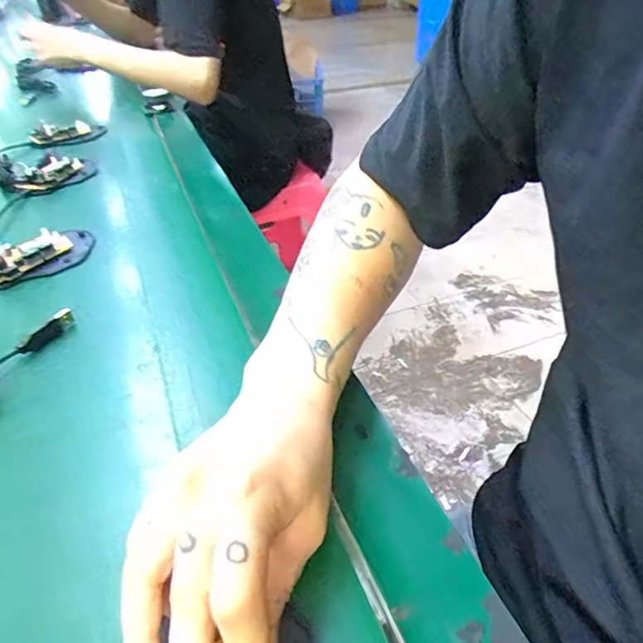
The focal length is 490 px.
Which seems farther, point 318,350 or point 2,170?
point 2,170

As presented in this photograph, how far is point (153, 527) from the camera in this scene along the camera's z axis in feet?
0.705

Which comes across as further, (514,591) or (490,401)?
(490,401)

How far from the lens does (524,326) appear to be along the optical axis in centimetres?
154.7

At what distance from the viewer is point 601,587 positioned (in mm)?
273

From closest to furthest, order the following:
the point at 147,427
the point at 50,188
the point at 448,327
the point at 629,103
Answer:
the point at 629,103, the point at 147,427, the point at 50,188, the point at 448,327

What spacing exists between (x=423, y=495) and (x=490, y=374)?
1214 millimetres

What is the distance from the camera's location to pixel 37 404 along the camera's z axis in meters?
0.338

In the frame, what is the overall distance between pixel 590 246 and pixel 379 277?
144 millimetres

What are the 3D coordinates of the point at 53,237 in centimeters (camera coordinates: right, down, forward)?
(-27.3, -8.6, 50.0)

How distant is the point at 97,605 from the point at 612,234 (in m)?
0.297

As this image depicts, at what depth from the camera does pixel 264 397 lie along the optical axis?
27.0 cm

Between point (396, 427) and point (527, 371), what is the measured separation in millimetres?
435

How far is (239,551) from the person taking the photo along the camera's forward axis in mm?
189

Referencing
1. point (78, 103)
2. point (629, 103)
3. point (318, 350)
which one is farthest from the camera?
point (78, 103)

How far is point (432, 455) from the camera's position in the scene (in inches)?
47.12

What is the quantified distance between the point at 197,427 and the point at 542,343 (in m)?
1.374

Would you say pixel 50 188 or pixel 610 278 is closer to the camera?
pixel 610 278

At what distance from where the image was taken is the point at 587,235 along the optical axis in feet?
0.677

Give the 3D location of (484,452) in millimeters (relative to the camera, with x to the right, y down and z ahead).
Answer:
(396, 319, 1196)

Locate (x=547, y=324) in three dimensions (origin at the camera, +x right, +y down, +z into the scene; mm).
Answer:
(711, 9, 1547)

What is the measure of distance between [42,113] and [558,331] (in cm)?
154.0

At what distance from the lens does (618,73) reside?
185 mm
